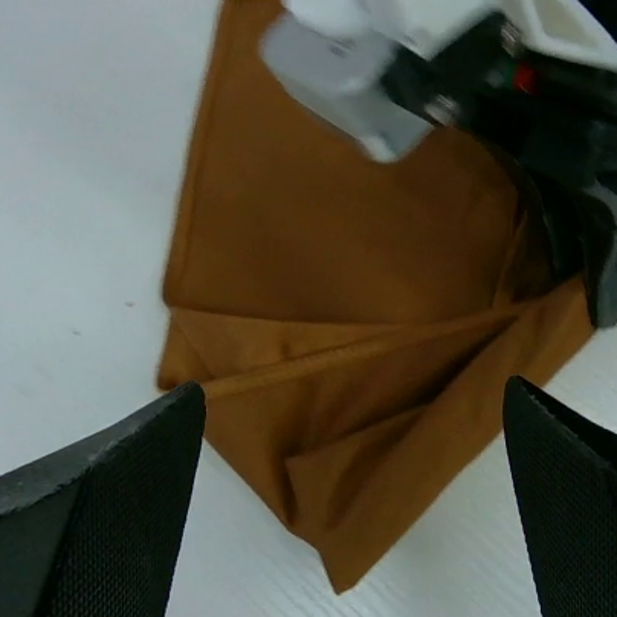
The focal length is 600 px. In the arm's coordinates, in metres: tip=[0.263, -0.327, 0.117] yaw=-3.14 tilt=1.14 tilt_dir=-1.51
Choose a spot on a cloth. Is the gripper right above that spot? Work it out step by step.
Cloth: at (358, 301)
Where the gripper would land: (385, 424)
Gap right in the image ≈ -0.012 m
Gap up in the image ≈ 0.056 m
Image right, in the arm's axes = (cos(yaw), sin(yaw)) = (cos(-3.14), sin(-3.14)) = (-1.000, -0.002)
Image up, in the arm's axes = (-sin(yaw), cos(yaw)) = (0.002, -1.000)
Move = gap right · image right + gap up · image up = -0.012 · (-1.000, -0.002) + 0.056 · (0.002, -1.000) = (0.012, -0.056) m
Target = tip + move = (0.263, -0.327) + (0.012, -0.056) = (0.275, -0.383) m
Distance to move = √(0.012² + (-0.056)²) = 0.057 m
Lined up (within 0.02 m)? 0.057 ≥ 0.02, so no
